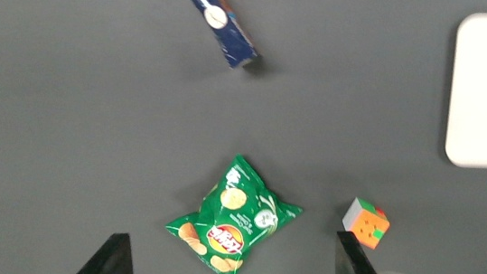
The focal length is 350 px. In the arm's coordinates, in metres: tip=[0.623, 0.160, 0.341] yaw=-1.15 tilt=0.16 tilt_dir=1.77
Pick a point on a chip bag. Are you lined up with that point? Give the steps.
Chip bag: at (234, 219)
Where the gripper would land: (289, 116)
Gap right in the image ≈ -0.089 m
Gap up in the image ≈ -0.170 m
Image right, in the arm's axes = (cos(yaw), sin(yaw)) = (cos(-1.15), sin(-1.15)) = (0.408, -0.913)
Image up, in the arm's axes = (-sin(yaw), cos(yaw)) = (0.913, 0.408)
Move = gap right · image right + gap up · image up = -0.089 · (0.408, -0.913) + (-0.170) · (0.913, 0.408) = (-0.192, 0.012) m
Target = tip + move = (0.623, 0.160) + (-0.192, 0.012) = (0.431, 0.172) m
Length of the move = √((-0.192)² + 0.012²) = 0.192 m
Lined up (within 0.02 m)? 0.192 ≥ 0.02, so no
